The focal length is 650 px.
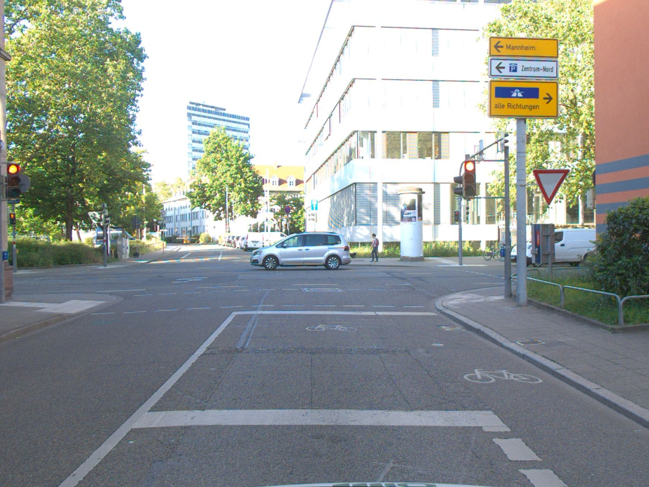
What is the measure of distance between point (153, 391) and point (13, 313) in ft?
28.8

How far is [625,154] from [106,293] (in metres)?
15.4

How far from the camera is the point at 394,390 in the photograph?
6785 millimetres

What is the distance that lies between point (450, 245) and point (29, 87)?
26.7m

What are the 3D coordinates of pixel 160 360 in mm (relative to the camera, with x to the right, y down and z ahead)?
(-2144, 1450, 8644)

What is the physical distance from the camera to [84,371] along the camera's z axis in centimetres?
824

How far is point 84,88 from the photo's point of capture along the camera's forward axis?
1447 inches

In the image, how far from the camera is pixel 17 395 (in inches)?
280

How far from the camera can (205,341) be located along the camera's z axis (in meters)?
10.0

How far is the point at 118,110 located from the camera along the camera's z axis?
3472 cm

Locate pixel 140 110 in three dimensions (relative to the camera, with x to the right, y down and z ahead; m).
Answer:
(-10.62, -7.32, 38.27)

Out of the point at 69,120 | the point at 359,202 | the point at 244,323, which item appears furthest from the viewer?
the point at 359,202

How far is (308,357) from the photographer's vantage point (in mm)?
8519

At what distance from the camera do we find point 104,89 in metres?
35.1

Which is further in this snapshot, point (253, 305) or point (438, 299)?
point (438, 299)

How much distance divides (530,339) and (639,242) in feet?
9.35

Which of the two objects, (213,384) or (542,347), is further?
(542,347)

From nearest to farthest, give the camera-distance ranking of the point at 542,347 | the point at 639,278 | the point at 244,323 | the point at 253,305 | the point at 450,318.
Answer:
the point at 542,347 < the point at 639,278 < the point at 244,323 < the point at 450,318 < the point at 253,305

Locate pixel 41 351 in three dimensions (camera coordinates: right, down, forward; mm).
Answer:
(-4253, 1545, 10046)

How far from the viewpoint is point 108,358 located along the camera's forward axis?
9.03 meters

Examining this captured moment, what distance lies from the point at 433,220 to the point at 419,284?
29826 mm

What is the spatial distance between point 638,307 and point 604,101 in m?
10.4

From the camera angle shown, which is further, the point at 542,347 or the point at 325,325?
the point at 325,325
